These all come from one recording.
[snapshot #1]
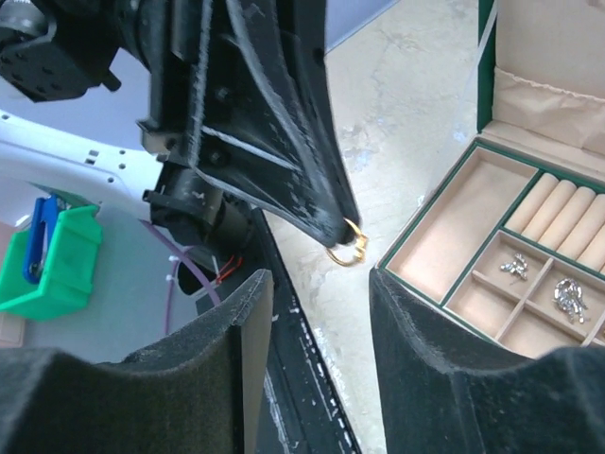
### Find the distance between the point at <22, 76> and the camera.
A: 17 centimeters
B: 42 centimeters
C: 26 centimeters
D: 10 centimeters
C

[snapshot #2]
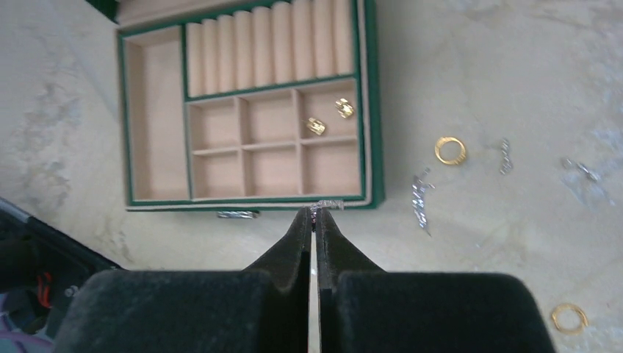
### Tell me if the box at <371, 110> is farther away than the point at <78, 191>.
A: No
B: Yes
A

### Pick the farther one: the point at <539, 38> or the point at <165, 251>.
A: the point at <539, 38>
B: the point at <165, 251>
B

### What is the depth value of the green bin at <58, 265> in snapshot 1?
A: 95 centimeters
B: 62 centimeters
B

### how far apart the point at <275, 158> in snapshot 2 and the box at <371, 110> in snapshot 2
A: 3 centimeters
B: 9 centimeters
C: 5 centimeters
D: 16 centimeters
B

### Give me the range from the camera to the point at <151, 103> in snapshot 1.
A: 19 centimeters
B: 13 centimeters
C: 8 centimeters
A

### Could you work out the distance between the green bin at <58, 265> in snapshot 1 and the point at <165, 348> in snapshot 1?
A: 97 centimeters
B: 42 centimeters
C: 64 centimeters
C

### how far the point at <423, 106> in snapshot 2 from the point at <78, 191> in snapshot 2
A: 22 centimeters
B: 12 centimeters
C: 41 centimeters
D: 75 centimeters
C

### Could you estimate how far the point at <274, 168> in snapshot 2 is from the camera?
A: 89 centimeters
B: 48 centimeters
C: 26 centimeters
C

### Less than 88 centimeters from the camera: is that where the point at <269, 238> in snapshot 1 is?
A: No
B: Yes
B

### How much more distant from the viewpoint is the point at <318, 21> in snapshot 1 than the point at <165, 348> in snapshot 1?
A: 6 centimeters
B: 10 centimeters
B

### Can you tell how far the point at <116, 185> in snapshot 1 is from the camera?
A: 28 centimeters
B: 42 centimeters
B

